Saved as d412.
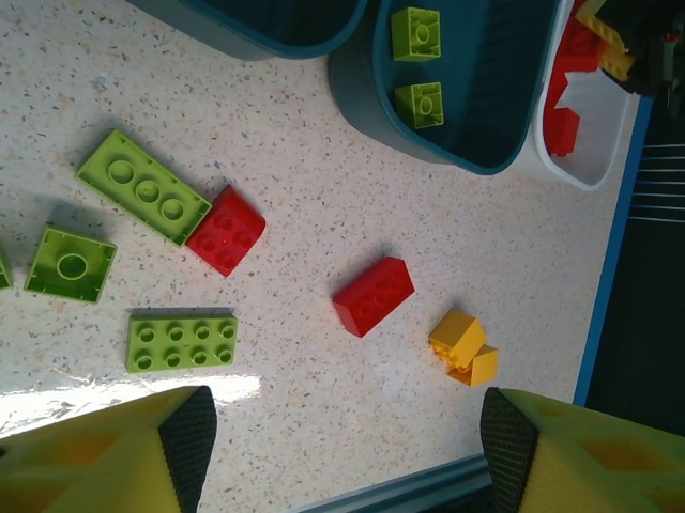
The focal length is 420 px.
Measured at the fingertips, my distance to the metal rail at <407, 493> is three hundred ninety millimetres.
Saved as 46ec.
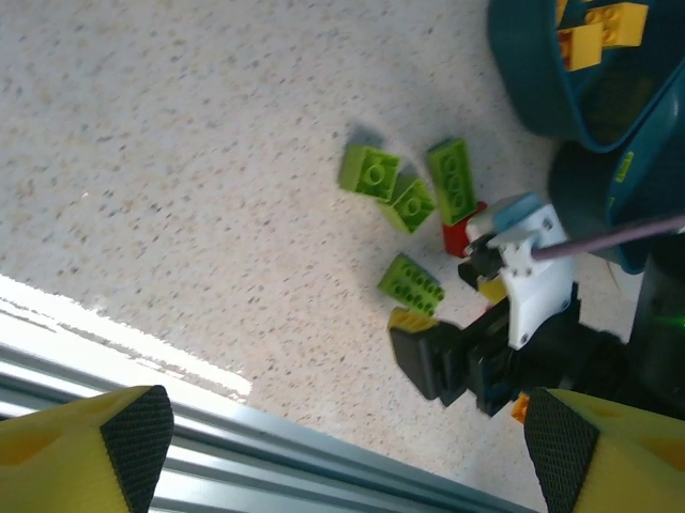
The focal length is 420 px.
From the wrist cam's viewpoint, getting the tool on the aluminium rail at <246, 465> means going down.
